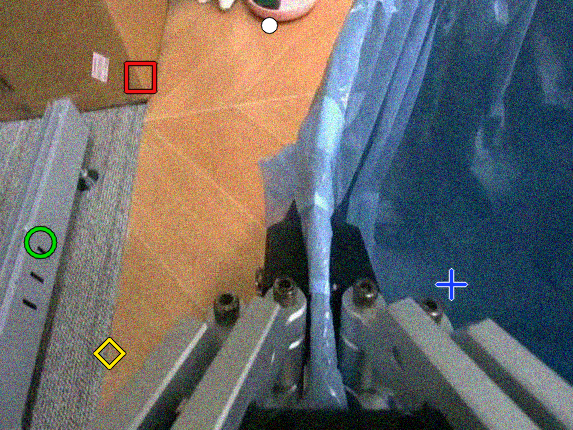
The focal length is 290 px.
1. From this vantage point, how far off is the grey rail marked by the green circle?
41.7 cm
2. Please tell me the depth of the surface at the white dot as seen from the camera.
73.9 cm
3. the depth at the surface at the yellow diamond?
42.1 cm
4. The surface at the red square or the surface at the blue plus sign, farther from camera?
The surface at the red square
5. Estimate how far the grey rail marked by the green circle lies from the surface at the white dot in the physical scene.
60.0 cm
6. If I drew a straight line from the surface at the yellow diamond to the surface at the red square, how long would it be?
41.1 cm
